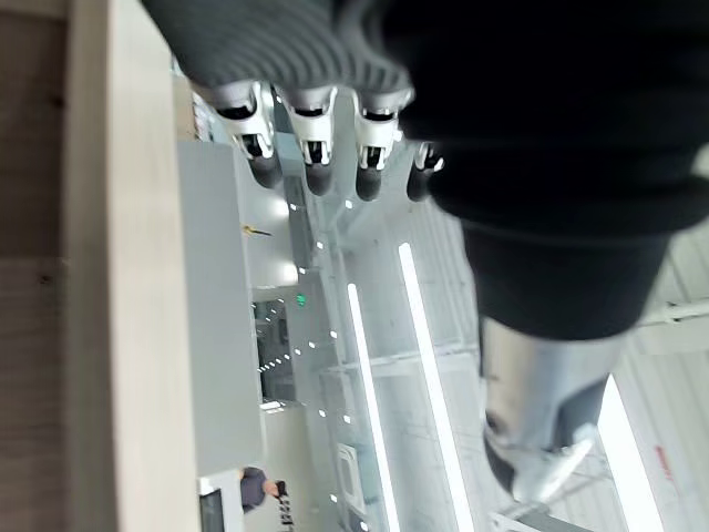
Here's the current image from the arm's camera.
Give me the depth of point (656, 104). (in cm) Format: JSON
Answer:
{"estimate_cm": 3.8}
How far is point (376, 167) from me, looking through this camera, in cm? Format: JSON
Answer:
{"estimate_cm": 13.2}
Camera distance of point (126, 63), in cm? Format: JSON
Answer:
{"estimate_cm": 14.8}
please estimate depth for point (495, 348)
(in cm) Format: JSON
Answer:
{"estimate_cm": 8.2}
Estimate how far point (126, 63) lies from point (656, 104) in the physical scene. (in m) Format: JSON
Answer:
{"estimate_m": 0.191}
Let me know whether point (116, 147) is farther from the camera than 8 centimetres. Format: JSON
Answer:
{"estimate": true}
